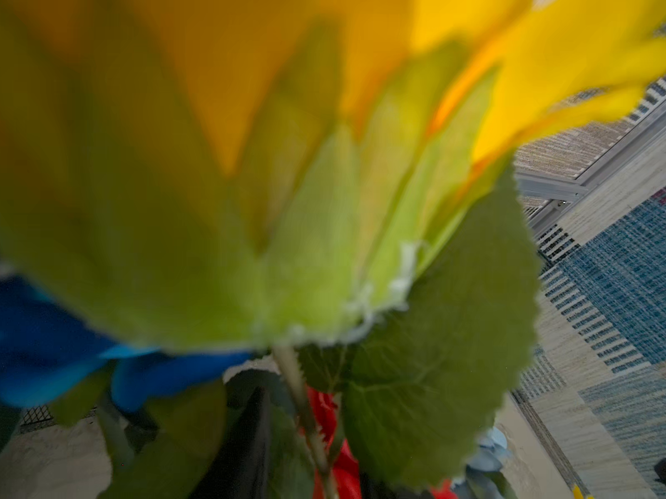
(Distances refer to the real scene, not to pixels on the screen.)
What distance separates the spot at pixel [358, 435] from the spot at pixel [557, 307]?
77.8 centimeters.
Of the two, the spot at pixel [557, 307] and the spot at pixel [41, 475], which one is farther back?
The spot at pixel [557, 307].
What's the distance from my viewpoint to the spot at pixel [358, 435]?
6.8 centimeters.
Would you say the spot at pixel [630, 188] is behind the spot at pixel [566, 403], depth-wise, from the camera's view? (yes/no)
No.
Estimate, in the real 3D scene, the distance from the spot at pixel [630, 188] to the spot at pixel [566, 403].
44.3 centimeters.
